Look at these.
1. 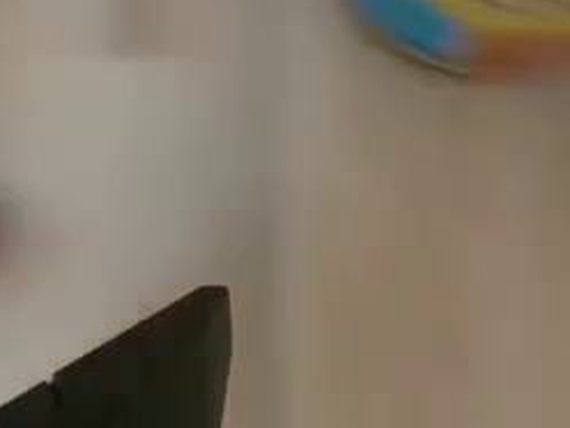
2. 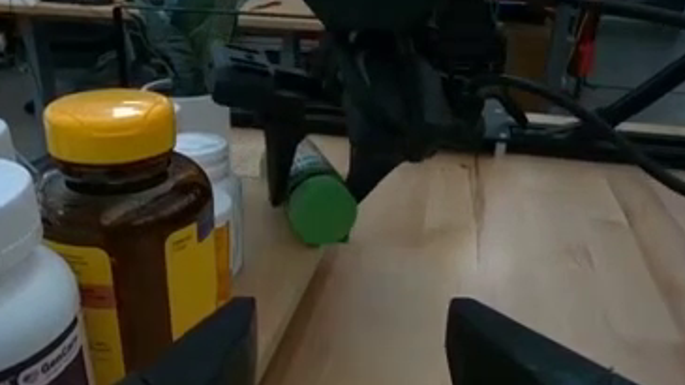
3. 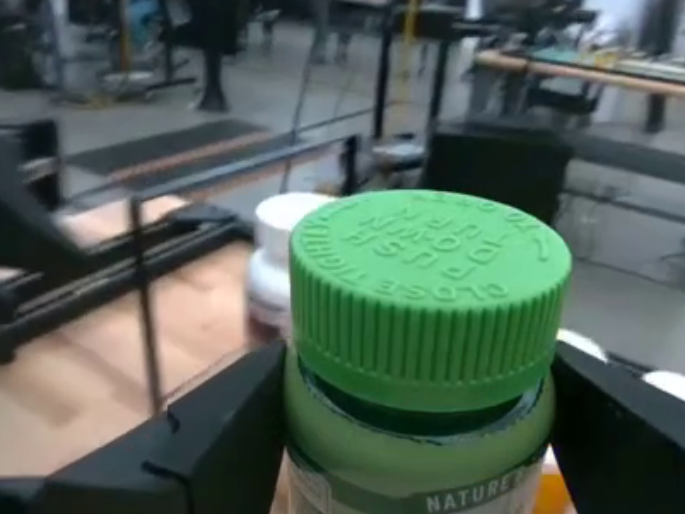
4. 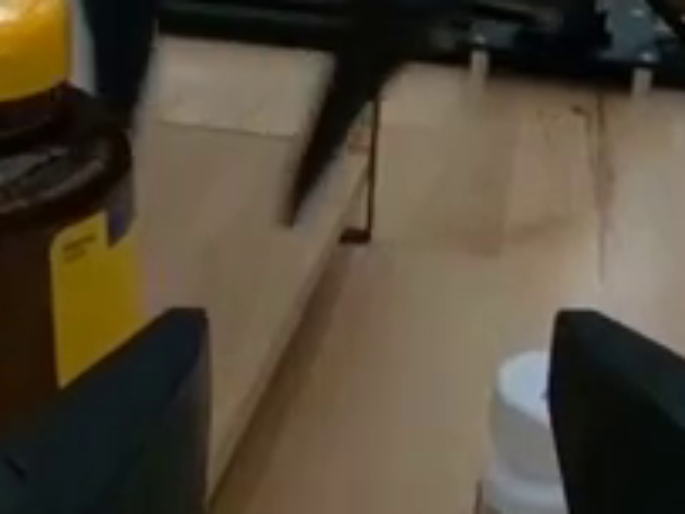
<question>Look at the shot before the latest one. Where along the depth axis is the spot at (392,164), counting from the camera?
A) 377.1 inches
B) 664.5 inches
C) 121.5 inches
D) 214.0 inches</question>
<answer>C) 121.5 inches</answer>
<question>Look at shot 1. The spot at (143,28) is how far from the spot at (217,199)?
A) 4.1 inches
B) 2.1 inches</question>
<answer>B) 2.1 inches</answer>
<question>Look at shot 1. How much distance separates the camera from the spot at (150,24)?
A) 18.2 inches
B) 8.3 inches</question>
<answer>B) 8.3 inches</answer>
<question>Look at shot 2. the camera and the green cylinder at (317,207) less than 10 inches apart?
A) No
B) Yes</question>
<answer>A) No</answer>
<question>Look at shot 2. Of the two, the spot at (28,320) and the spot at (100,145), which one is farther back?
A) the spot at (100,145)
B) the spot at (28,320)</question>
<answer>A) the spot at (100,145)</answer>
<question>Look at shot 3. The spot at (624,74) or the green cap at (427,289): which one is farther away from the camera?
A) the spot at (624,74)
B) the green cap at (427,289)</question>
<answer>A) the spot at (624,74)</answer>
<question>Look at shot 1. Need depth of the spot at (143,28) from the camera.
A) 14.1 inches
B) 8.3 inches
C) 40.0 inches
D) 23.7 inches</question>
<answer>B) 8.3 inches</answer>
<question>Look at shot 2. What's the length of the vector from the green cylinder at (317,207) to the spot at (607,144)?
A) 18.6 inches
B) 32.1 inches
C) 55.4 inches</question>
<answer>A) 18.6 inches</answer>
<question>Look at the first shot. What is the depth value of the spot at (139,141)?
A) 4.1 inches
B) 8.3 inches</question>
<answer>B) 8.3 inches</answer>
